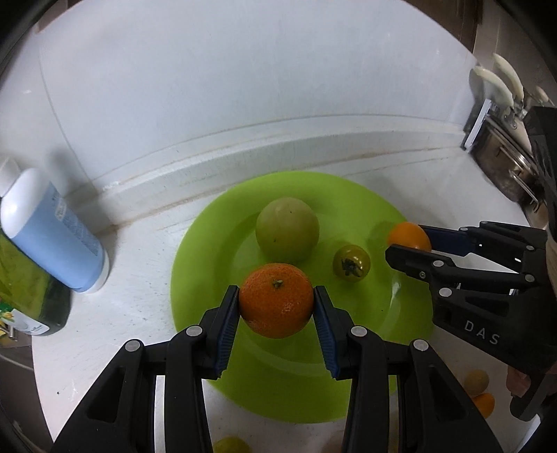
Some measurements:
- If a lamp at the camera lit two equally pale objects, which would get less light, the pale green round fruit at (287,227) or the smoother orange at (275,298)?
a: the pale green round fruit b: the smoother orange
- a
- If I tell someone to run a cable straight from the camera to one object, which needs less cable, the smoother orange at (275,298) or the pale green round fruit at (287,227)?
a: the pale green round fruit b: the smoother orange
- b
